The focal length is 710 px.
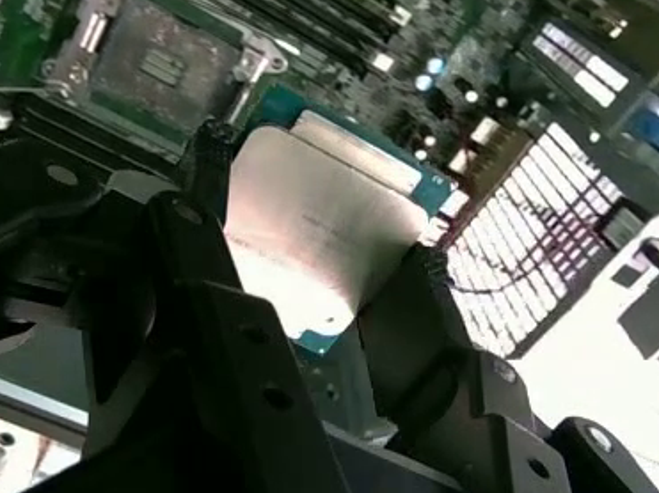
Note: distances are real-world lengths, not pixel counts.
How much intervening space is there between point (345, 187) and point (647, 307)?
359 mm

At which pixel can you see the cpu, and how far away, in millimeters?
[322,231], 147 millimeters

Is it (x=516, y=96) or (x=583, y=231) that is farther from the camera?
(x=516, y=96)

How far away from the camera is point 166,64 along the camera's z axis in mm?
335

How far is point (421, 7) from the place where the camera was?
0.335 metres

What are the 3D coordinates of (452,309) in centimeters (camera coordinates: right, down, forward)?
(2.3, 1.2, 13.7)

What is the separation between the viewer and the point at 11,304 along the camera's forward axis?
0.314ft

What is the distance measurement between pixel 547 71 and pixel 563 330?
12.4 centimetres

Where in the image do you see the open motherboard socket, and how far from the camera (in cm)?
(157, 55), 33.3 cm

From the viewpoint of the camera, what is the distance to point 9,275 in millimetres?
94

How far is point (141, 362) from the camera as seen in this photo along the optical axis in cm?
9.2

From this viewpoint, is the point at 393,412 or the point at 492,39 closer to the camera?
the point at 393,412

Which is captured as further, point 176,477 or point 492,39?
point 492,39

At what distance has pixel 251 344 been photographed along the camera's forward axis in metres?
0.083

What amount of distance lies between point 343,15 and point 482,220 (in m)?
0.117

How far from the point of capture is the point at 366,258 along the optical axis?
0.152 m

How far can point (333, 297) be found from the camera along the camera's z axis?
156 millimetres

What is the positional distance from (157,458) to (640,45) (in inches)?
9.80

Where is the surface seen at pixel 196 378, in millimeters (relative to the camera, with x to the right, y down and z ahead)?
(-15, 15, 80)
